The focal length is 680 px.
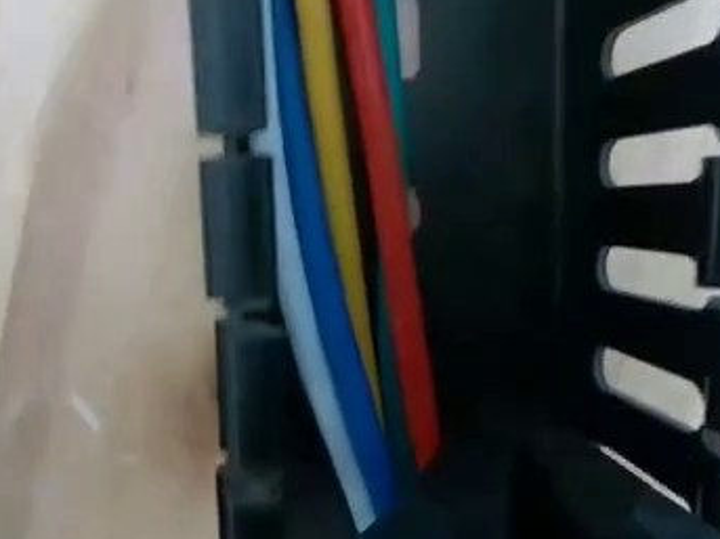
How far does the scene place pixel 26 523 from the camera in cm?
9.5

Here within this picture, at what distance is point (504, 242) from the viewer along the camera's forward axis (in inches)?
3.96

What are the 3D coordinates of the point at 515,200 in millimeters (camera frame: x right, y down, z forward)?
(23, -10, 100)

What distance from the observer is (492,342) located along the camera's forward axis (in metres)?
0.10

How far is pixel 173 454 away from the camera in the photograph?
0.316 ft

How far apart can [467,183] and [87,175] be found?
51 millimetres

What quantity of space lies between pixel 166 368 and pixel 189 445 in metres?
0.01

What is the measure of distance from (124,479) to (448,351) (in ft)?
0.16

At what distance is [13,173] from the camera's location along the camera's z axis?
8.7cm

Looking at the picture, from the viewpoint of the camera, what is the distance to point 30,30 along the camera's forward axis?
85mm

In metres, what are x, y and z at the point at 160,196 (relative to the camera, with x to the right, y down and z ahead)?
(-0.025, -0.009, 0.090)

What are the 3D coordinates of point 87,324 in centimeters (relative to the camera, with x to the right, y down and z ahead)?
(-3.5, 0.7, 9.1)

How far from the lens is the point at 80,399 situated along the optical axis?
0.303 feet

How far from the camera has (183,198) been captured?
0.09 meters

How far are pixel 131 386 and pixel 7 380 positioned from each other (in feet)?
0.05

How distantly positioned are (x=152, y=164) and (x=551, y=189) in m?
0.06

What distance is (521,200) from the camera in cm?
10.0
